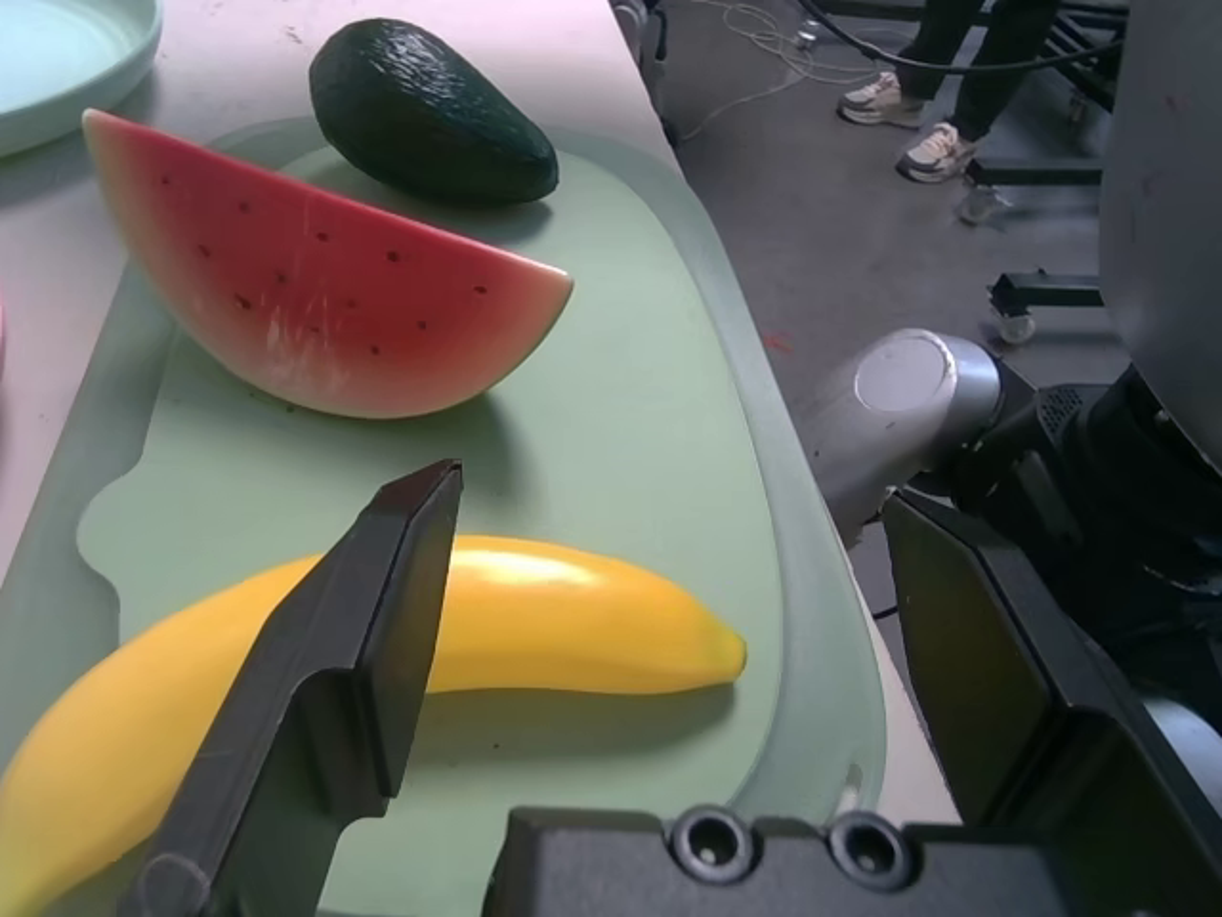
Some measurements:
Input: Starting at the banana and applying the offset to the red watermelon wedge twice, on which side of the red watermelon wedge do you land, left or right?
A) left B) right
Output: A)
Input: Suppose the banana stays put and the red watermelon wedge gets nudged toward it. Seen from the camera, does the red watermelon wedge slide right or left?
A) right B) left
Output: A)
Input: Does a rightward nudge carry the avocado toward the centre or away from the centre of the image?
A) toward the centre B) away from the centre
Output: A)
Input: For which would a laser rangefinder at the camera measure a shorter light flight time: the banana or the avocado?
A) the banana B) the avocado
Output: A)
